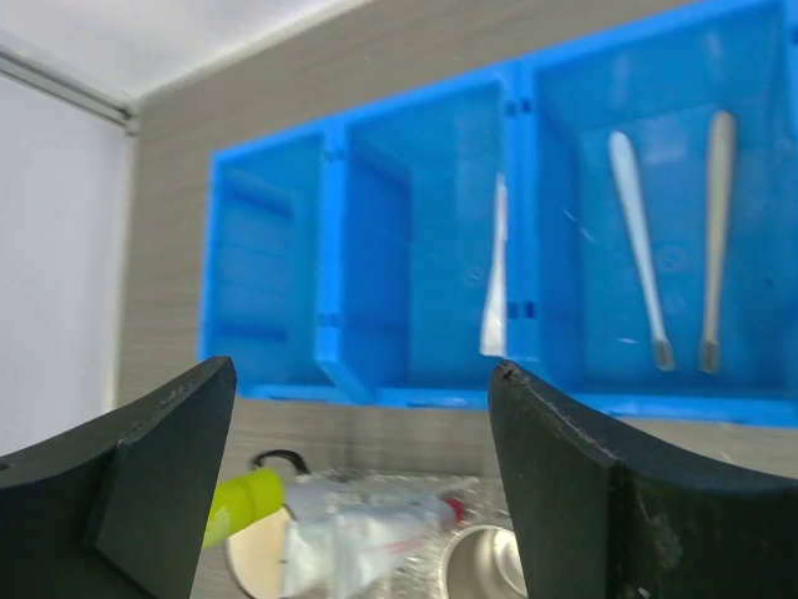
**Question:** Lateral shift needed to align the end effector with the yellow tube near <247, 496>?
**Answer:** Left: 0.066 m.

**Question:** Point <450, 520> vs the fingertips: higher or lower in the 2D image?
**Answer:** Lower.

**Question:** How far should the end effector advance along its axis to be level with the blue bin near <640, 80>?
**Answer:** Around 0.265 m.

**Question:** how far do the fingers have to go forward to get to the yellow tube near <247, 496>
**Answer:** Around 0.033 m.

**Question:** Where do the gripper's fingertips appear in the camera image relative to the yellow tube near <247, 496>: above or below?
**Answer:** Above.

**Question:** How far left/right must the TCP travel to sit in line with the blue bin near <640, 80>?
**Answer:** Right: 0.187 m.

